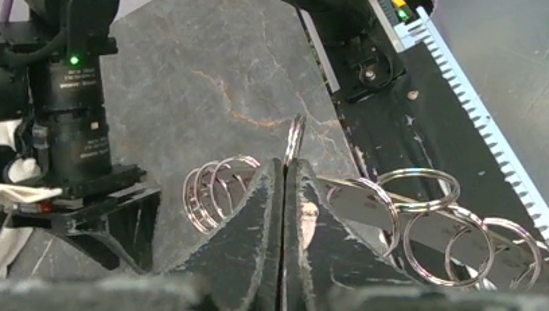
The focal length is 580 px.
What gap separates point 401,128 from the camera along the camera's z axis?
1.846ft

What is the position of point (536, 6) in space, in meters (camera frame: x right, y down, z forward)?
(0.263, -0.150, 0.562)

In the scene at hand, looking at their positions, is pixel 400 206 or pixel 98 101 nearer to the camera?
pixel 98 101

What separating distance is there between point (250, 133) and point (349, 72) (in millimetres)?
128

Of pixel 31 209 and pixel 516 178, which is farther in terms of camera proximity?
pixel 516 178

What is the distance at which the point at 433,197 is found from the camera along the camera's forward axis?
512 millimetres

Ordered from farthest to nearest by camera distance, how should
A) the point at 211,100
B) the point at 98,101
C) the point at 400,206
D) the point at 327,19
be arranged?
the point at 211,100, the point at 327,19, the point at 400,206, the point at 98,101

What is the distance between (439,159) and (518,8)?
186 mm

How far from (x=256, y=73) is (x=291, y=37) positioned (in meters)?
0.06

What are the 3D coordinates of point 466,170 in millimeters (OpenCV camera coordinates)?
(169, 12, 510)

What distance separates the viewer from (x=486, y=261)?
18.20 inches

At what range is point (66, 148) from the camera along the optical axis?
45.4cm

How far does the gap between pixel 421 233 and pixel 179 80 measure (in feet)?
1.27

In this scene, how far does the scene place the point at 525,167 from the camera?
1.599 ft

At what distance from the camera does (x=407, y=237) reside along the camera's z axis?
50.0cm

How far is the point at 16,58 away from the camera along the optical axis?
41.9 cm

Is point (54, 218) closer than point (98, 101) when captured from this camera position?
Yes

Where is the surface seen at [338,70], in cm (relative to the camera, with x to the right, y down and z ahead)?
(7.0, -9.3, 62.8)

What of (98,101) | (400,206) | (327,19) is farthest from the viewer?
(327,19)

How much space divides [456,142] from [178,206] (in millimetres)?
301

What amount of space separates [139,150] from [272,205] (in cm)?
62.5

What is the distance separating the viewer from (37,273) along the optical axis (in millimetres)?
683

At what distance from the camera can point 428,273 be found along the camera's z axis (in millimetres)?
479
